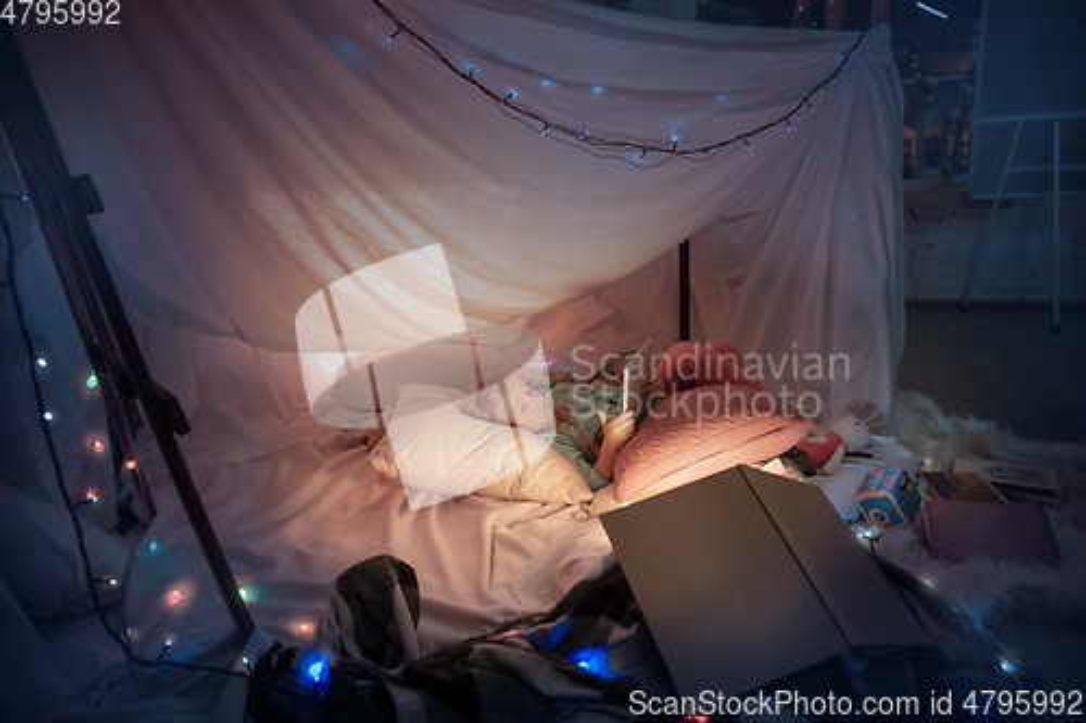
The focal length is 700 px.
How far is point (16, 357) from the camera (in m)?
1.24
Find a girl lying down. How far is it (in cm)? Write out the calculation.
Position in the image: (602, 404)
Edges: (465, 411), (741, 368)
Size in pixels = √((741 - 465)² + (411 - 368)²) = 279 px
Physical size ≈ 63.8 cm
Depth = focal length · physical size / size in pixels = 700 · 63.8 / 279 = 160.1 cm
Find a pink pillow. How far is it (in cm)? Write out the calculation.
Position in the image: (702, 437)
Edges: (615, 467), (809, 420)
Size in pixels = √((809 - 615)² + (467 - 420)²) = 200 px
Physical size ≈ 38.7 cm
Depth = focal length · physical size / size in pixels = 700 · 38.7 / 200 = 135.5 cm
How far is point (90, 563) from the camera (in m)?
1.26
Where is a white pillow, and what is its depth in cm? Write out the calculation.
Position in the image: (470, 454)
Edges: (389, 430), (589, 489)
Size in pixels = √((589 - 389)² + (489 - 430)²) = 209 px
Physical size ≈ 44.5 cm
Depth = focal length · physical size / size in pixels = 700 · 44.5 / 209 = 149.0 cm
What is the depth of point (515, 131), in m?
1.26
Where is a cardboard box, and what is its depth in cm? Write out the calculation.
Position in the image: (754, 580)
Edges: (611, 541), (924, 632)
Size in pixels = √((924 - 611)² + (632 - 541)²) = 326 px
Physical size ≈ 46.4 cm
Depth = focal length · physical size / size in pixels = 700 · 46.4 / 326 = 99.6 cm
